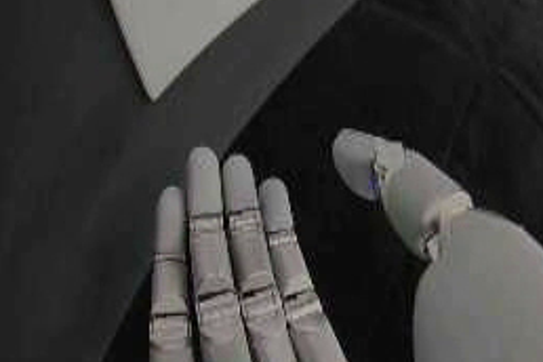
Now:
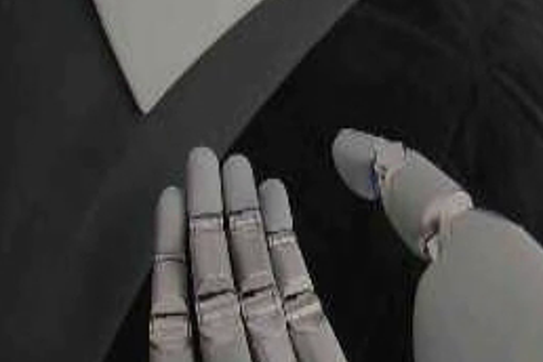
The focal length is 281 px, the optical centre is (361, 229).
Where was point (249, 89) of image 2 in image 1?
[253, 83]
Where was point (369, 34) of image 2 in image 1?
[373, 31]
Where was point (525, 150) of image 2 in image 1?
[528, 148]
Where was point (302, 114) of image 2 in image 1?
[305, 110]
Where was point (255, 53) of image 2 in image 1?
[260, 48]
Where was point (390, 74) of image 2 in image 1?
[394, 71]
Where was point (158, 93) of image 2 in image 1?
[168, 80]
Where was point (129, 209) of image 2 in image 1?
[133, 201]
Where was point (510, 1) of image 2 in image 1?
out of view
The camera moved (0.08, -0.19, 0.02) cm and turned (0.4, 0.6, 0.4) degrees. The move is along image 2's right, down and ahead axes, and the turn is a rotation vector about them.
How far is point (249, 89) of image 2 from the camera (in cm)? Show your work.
In image 1: (253, 83)
Lens distortion: too large to triangulate
Estimated depth ≈ 23.0 cm
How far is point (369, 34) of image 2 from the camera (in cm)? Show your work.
In image 1: (373, 31)
Lens distortion: too large to triangulate
Estimated depth ≈ 75.1 cm
